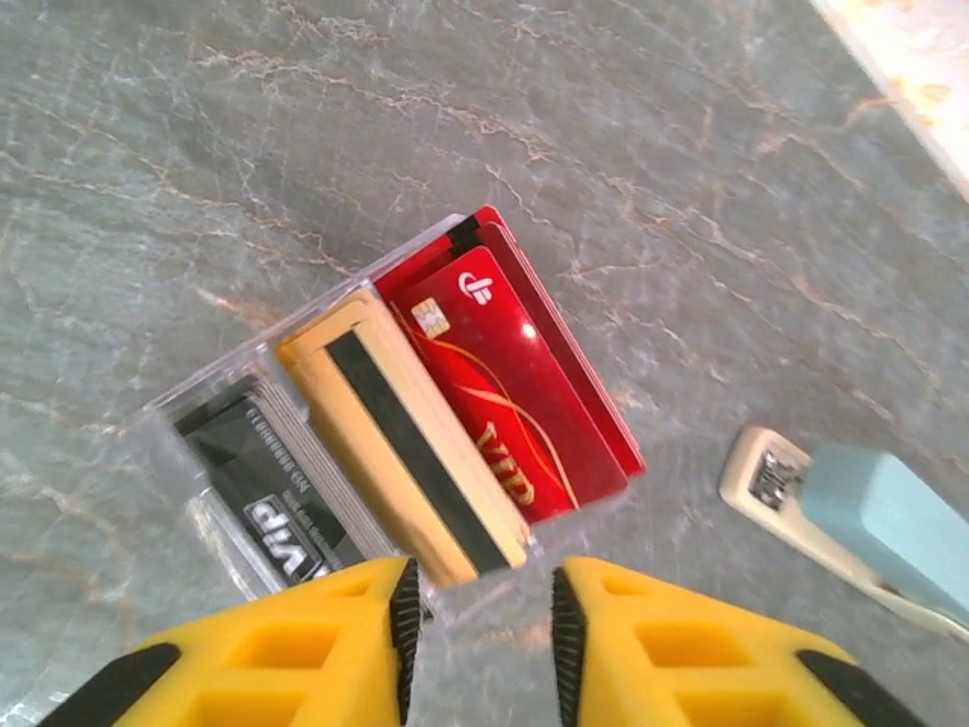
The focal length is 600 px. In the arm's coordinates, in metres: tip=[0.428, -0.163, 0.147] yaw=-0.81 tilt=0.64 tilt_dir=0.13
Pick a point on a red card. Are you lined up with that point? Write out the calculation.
Red card: at (507, 380)
Going straight down, the gripper lands at: (368, 498)
Error right in the image ≈ 0.039 m
Error up in the image ≈ 0.034 m
Image right, in the arm's axes = (cos(yaw), sin(yaw)) = (cos(-0.81), sin(-0.81)) = (0.689, -0.724)
Image up, in the arm's axes = (-sin(yaw), cos(yaw)) = (0.724, 0.689)
Move = error right × image right + error up × image up = 0.039 × (0.689, -0.724) + 0.034 × (0.724, 0.689) = (0.051, -0.005) m
Target = tip + move = (0.428, -0.163) + (0.051, -0.005) = (0.479, -0.168) m
Distance to move = √(0.051² + (-0.005)²) = 0.051 m
Lined up (within 0.02 m)? 0.051 ≥ 0.02, so no
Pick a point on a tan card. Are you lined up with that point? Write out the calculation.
Tan card: at (400, 441)
Going straight down, the gripper lands at: (368, 498)
Error right in the image ≈ 0.008 m
Error up in the image ≈ 0.017 m
Image right, in the arm's axes = (cos(yaw), sin(yaw)) = (cos(-0.81), sin(-0.81)) = (0.689, -0.724)
Image up, in the arm's axes = (-sin(yaw), cos(yaw)) = (0.724, 0.689)
Move = error right × image right + error up × image up = 0.008 × (0.689, -0.724) + 0.017 × (0.724, 0.689) = (0.018, 0.006) m
Target = tip + move = (0.428, -0.163) + (0.018, 0.006) = (0.446, -0.157) m
Distance to move = √(0.018² + 0.006²) = 0.019 m
Lined up (within 0.02 m)? 0.019 < 0.02, so yes
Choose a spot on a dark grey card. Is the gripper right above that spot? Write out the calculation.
Dark grey card: at (274, 492)
Going straight down, the gripper lands at: (368, 498)
Error right in the image ≈ -0.026 m
Error up in the image ≈ 0.003 m
Image right, in the arm's axes = (cos(yaw), sin(yaw)) = (cos(-0.81), sin(-0.81)) = (0.689, -0.724)
Image up, in the arm's axes = (-sin(yaw), cos(yaw)) = (0.724, 0.689)
Move = error right × image right + error up × image up = -0.026 × (0.689, -0.724) + 0.003 × (0.724, 0.689) = (-0.016, 0.021) m
Target = tip + move = (0.428, -0.163) + (-0.016, 0.021) = (0.412, -0.142) m
Distance to move = √((-0.016)² + 0.021²) = 0.026 m
Lined up (within 0.02 m)? 0.026 ≥ 0.02, so no
